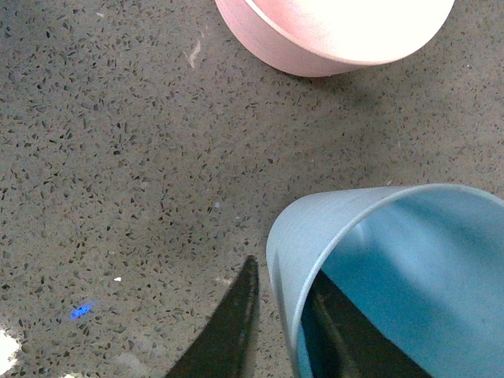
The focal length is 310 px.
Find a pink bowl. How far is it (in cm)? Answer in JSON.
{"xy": [339, 32], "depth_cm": 16.6}
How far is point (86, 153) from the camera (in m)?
0.135
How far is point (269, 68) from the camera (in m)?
0.163
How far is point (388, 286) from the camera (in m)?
0.132
